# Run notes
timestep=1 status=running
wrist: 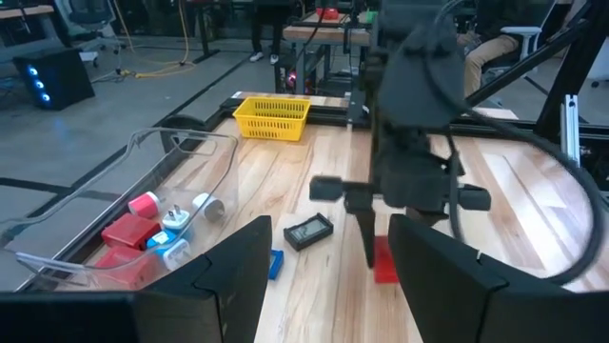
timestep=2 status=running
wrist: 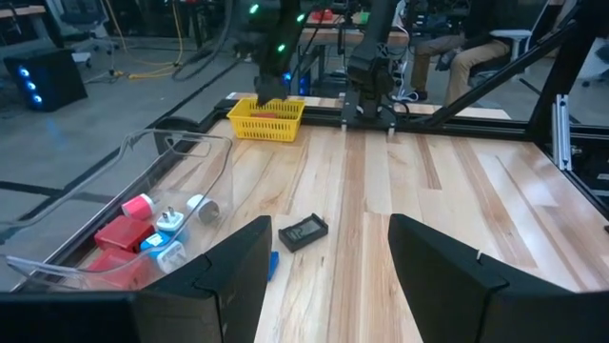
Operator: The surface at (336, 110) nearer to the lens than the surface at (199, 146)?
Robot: No
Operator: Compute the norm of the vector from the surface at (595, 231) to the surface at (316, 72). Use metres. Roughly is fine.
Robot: Roughly 2.83 m
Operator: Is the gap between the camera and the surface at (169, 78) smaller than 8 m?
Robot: Yes
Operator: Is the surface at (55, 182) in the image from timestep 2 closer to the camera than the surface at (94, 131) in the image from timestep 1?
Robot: Yes
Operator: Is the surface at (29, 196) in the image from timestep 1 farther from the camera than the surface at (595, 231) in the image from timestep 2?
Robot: Yes
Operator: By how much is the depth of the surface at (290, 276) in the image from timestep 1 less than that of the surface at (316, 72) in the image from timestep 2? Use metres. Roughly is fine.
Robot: 2.66 m
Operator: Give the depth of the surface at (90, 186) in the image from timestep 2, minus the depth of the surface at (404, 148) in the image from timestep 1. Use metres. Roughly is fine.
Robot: 0.13 m
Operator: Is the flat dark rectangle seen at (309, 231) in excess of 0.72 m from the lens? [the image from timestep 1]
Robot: No
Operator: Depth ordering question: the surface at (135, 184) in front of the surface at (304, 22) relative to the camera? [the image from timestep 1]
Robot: Yes
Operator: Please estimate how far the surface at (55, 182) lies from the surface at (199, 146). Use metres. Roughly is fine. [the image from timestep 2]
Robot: Roughly 2.18 m
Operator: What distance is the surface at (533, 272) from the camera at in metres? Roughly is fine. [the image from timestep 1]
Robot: Roughly 0.38 m
